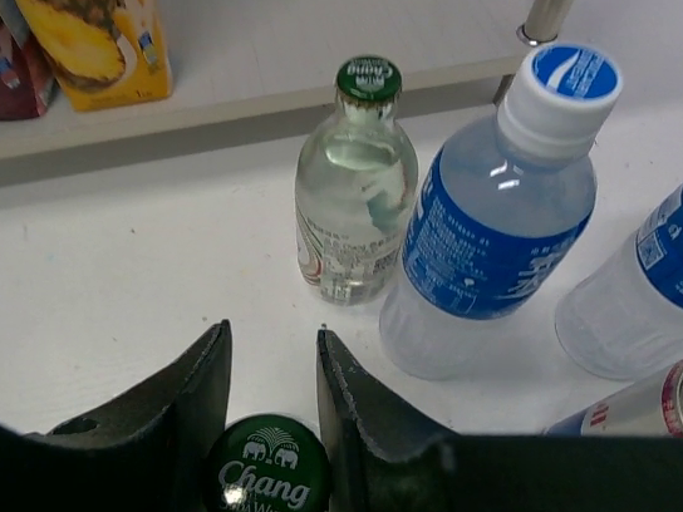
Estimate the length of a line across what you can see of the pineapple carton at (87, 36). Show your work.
Real span ≈ 7.3 cm
Endpoints: (42, 45), (161, 23)
Span in the image = sqrt((161 - 42)^2 + (45 - 23)^2) = 121 px
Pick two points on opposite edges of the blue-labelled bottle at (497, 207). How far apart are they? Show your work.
Real span ≈ 6.0 cm
Endpoints: (433, 161), (563, 255)
Span in the image = sqrt((563 - 433)^2 + (255 - 161)^2) = 160 px
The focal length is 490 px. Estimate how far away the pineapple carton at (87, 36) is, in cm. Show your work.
Depth = focal length * real span / span in the image = 490 * 7.3 / 121 = 29.6 cm
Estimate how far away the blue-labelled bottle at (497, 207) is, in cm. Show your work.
Depth = focal length * real span / span in the image = 490 * 6.0 / 160 = 18.4 cm
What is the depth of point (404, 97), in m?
0.430
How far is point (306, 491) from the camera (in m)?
0.094
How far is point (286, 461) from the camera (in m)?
0.096
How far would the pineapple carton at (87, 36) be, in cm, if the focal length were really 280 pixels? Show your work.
Depth = focal length * real span / span in the image = 280 * 7.3 / 121 = 16.9 cm
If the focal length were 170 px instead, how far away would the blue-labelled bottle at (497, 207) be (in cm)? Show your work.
Depth = focal length * real span / span in the image = 170 * 6.0 / 160 = 6.4 cm
